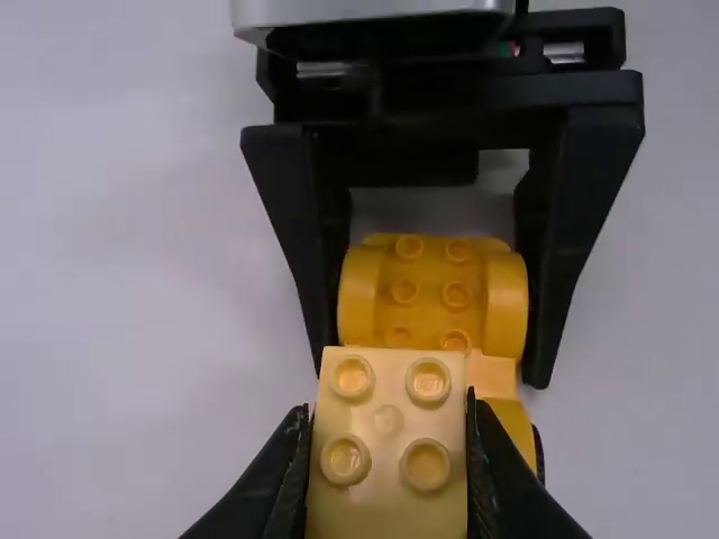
1. From the camera's point of view, is the point at (x=171, y=355) more than 0.25m away? Answer yes or no.
No.
2. Find the depth of the point at (x=411, y=146). Answer in m. No need to be exact.
Approximately 0.15m.
3. Can you tell how far the point at (x=507, y=442) is from the camera in m? No need to be exact.
Approximately 0.08m.
